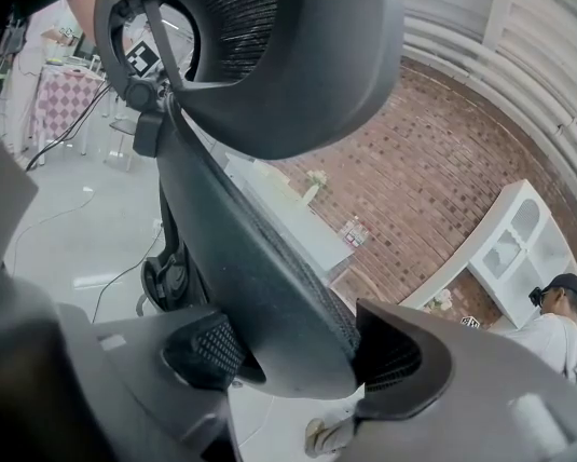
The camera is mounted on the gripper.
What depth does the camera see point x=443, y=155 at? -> 33.8 inches
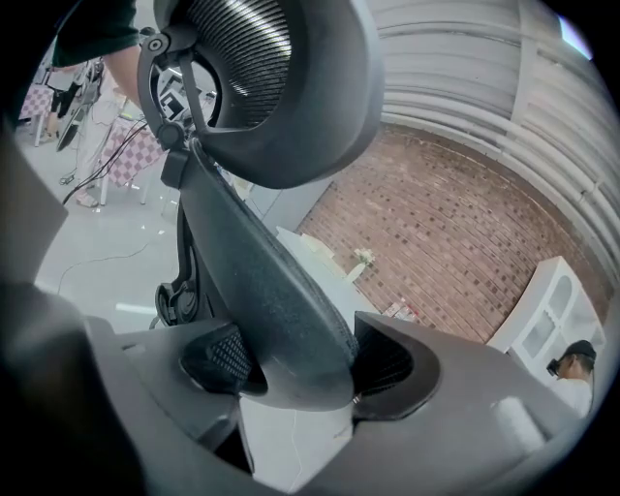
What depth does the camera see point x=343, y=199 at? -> 65.1 inches
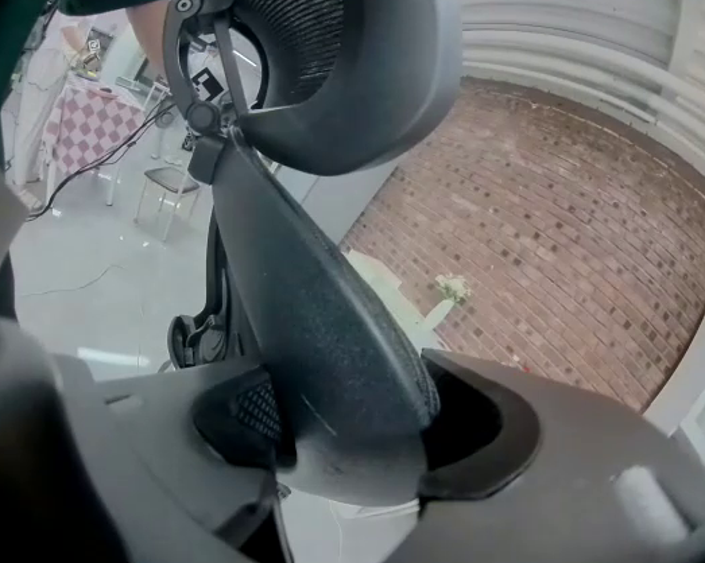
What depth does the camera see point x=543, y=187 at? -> 31.4 inches
